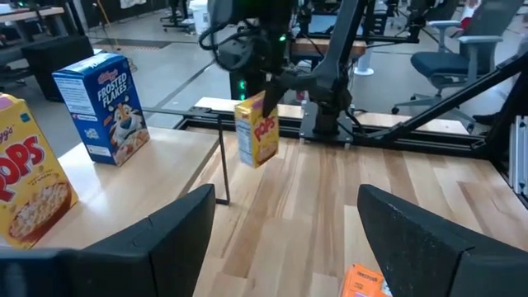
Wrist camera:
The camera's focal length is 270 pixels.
Q: Which image direction, left or right, takes a centred tool away from the blue cereal box at (x=94, y=82)?
A: Right
Q: If someone looks at this photo as it is, which side, left or right, should they search for the blue cereal box at (x=94, y=82)?
A: Left
